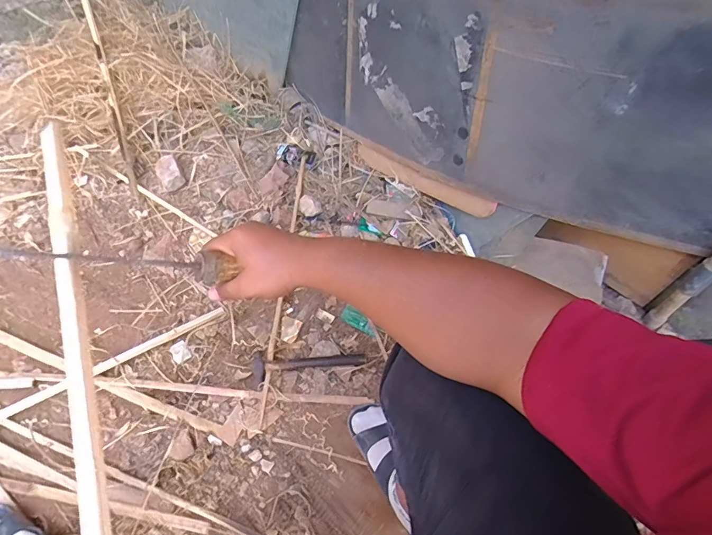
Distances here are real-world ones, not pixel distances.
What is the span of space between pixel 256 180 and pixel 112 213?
40.7 centimetres

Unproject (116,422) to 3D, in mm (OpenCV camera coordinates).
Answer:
(-465, 301, 804)

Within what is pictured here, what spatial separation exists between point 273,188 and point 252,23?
2.090ft

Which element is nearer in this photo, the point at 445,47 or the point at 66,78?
the point at 445,47

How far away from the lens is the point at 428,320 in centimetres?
36.2

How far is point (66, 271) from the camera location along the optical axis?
14.37 inches

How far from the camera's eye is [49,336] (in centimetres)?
91.3

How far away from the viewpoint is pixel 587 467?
292 millimetres

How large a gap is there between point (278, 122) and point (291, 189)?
0.312 m

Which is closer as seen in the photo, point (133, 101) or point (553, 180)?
point (553, 180)

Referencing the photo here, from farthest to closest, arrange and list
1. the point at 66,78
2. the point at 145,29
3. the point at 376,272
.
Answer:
the point at 145,29 → the point at 66,78 → the point at 376,272

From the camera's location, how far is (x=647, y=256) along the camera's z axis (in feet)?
2.855

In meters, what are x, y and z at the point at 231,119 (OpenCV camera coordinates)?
(-0.381, -0.454, 1.272)

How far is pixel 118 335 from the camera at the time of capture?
0.923m

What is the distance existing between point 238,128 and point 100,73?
0.436m

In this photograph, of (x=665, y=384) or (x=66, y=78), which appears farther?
(x=66, y=78)

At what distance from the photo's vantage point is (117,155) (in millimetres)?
1187

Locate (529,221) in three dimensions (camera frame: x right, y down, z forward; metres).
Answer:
(0.385, -0.103, 0.921)

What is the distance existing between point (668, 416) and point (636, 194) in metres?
0.699

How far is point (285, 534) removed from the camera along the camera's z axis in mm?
690

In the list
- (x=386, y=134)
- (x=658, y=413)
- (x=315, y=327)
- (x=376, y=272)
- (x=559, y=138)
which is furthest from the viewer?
(x=386, y=134)

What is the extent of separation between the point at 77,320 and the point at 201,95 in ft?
3.766

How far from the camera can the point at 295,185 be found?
1.134 meters
